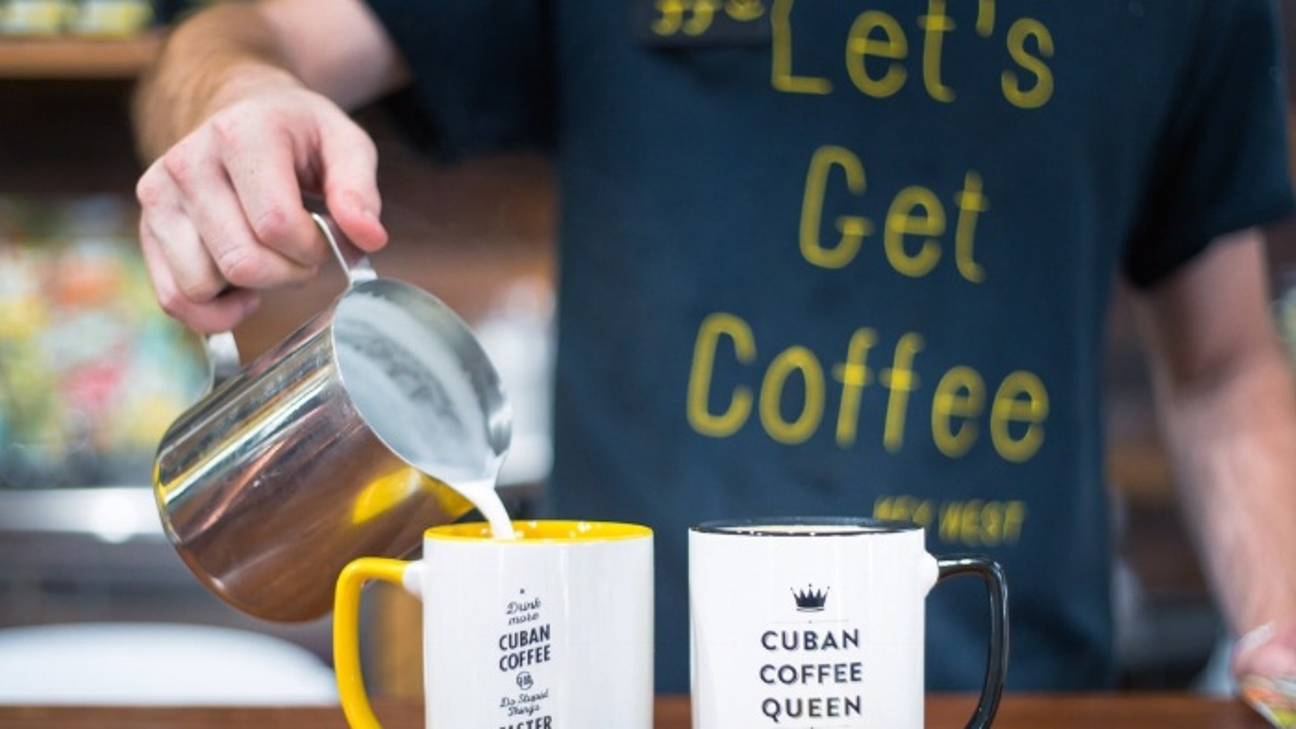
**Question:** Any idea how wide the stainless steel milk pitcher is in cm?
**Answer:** 10.2

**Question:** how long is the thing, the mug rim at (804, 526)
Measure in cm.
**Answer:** 7.9

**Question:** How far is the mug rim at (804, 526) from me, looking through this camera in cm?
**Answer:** 88.1

